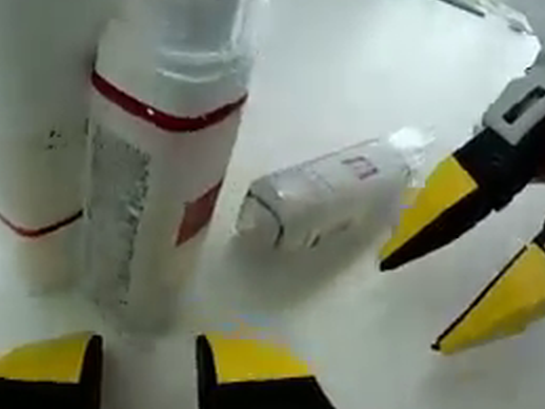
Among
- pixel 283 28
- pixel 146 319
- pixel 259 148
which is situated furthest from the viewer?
pixel 283 28

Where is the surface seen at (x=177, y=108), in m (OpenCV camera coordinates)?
(-0.018, -0.018, 0.081)

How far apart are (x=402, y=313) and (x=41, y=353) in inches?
5.51

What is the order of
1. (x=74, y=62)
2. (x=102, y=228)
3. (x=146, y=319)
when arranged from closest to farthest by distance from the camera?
(x=74, y=62) → (x=102, y=228) → (x=146, y=319)

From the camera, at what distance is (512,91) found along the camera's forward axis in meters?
0.17

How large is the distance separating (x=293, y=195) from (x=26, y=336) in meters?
0.10

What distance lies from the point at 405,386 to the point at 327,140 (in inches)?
5.97

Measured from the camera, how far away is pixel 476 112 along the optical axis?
0.39 meters

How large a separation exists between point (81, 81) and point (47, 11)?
0.061 feet

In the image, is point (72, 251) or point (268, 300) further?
point (268, 300)

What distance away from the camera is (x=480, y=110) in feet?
1.29

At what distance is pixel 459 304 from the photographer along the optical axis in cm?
19.1

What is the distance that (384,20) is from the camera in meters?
0.55

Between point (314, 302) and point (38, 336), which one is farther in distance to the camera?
point (314, 302)

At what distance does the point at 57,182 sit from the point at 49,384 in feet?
0.17

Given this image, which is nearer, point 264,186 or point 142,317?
point 142,317

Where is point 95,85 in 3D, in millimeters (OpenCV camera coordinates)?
(-36, -25, 85)

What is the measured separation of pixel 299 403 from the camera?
88 millimetres

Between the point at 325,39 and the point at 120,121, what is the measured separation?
361mm

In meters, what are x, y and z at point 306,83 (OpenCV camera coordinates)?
(0.026, -0.085, 0.314)

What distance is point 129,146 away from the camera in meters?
0.09

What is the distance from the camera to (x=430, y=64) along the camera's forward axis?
1.480 feet

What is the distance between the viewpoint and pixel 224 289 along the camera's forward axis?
6.29 inches
